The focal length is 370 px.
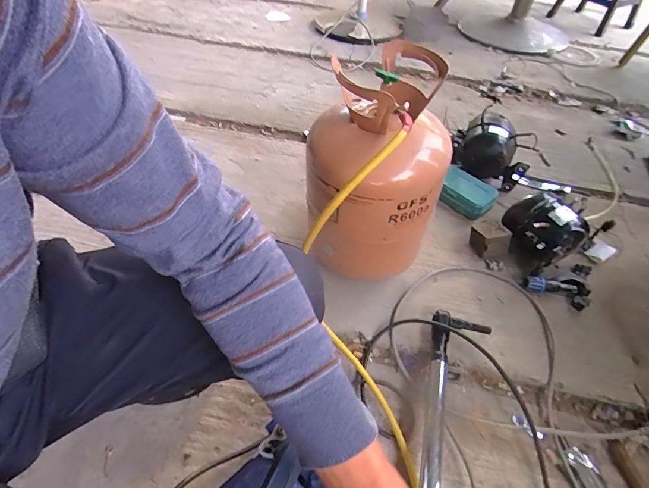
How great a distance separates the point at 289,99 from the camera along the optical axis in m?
1.302

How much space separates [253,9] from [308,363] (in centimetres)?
219.5

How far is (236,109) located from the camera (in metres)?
1.266

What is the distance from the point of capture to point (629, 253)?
0.859 meters

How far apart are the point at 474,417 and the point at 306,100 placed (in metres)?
1.083

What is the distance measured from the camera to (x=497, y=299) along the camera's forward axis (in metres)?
0.761

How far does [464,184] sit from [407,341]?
0.444 m

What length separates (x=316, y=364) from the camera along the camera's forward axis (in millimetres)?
304

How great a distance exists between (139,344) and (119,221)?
178 mm

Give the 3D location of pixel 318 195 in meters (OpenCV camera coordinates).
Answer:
(-0.010, -0.080, 0.613)

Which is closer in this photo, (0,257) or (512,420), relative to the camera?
(0,257)

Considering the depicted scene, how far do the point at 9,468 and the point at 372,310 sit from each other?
21.92 inches

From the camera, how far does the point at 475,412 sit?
2.117 feet

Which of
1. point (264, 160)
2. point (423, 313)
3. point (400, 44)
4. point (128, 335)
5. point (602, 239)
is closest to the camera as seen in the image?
point (128, 335)

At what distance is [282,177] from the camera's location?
1002 millimetres

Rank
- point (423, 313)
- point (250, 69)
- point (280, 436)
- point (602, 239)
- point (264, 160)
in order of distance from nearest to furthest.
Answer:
point (280, 436)
point (423, 313)
point (602, 239)
point (264, 160)
point (250, 69)

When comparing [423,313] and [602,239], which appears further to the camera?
[602,239]

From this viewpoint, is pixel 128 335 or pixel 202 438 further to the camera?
pixel 202 438

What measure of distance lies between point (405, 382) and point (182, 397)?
0.393m

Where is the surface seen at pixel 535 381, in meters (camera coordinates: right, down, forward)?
(0.381, 0.249, 0.672)

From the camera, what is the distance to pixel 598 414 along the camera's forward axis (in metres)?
0.648

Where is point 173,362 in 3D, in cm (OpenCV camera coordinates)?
(-15.2, 12.0, 37.5)

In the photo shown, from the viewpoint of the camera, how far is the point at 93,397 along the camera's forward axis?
15.19 inches
